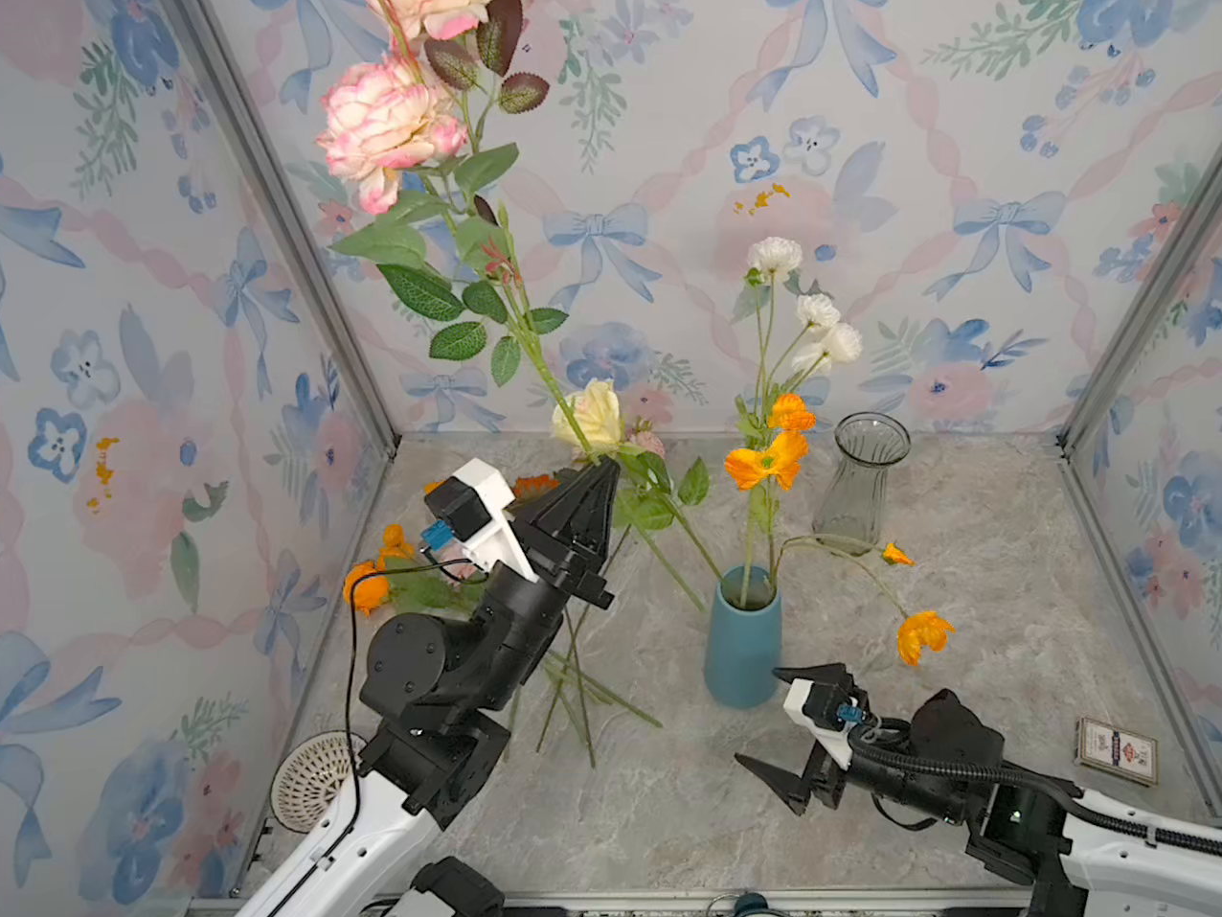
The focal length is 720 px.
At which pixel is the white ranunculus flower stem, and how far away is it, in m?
(817, 336), 0.769 m
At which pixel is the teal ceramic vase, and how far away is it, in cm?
(743, 650), 90.1 cm
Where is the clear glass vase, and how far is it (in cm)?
(848, 515), 111.4 cm
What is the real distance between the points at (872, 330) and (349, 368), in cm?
81.2
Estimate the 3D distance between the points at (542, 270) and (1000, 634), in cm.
82.9
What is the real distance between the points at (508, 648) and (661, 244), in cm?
68.3
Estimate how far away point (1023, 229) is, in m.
0.98
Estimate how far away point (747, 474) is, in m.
0.65
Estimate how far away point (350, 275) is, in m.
1.03
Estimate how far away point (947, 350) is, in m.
1.14
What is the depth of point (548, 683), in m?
0.95
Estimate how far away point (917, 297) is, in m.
1.07
